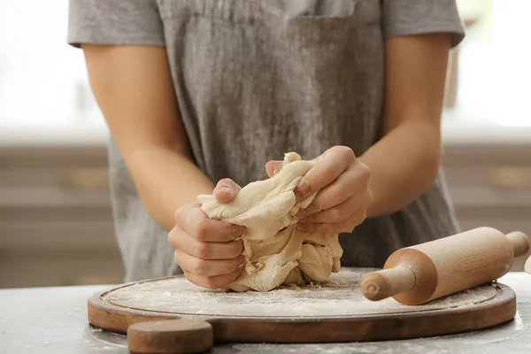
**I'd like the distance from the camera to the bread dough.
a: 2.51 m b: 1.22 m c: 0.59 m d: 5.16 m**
b

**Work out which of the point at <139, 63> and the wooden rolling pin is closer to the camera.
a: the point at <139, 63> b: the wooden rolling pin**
b

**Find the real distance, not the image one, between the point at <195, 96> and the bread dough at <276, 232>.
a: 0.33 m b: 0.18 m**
a

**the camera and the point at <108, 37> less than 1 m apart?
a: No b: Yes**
a

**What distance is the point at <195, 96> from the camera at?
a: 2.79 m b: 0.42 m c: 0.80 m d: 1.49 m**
d

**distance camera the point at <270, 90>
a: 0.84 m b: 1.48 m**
b

